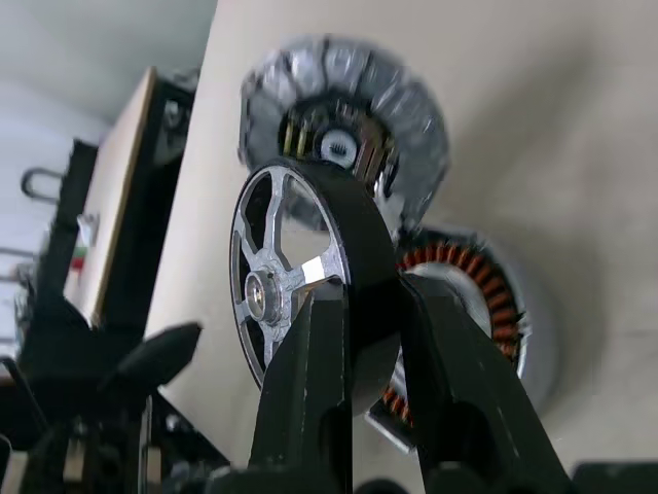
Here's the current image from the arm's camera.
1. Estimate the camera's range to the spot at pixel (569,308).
0.150 metres
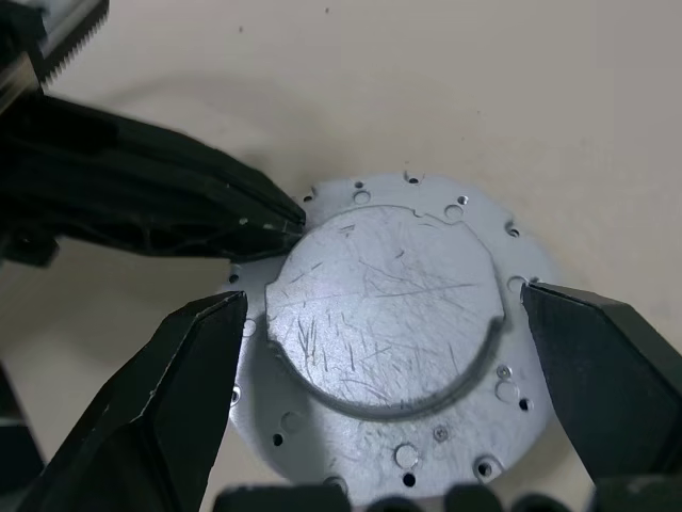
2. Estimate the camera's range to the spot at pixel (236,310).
0.096 metres
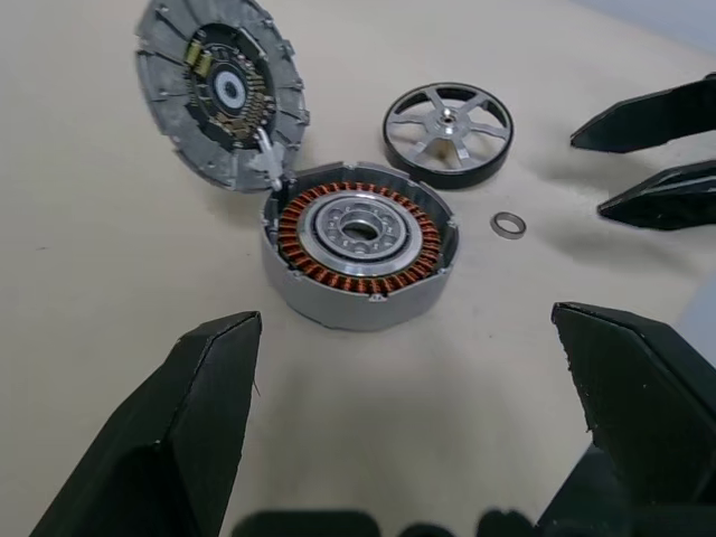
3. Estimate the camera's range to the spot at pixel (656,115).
0.223 metres
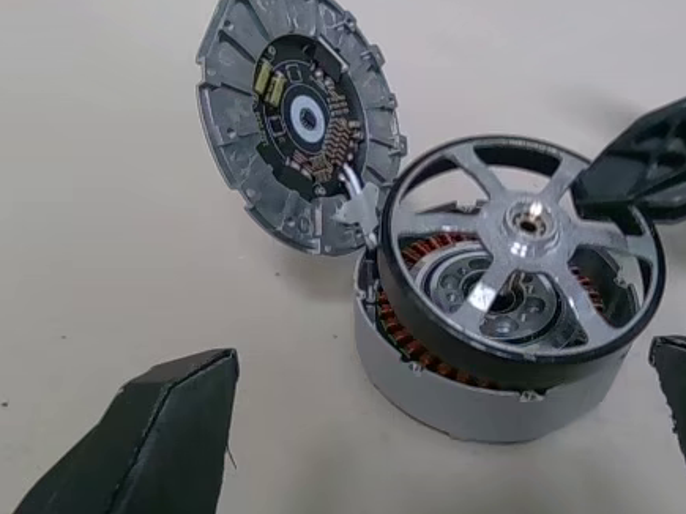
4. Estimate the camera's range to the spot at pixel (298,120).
0.190 metres
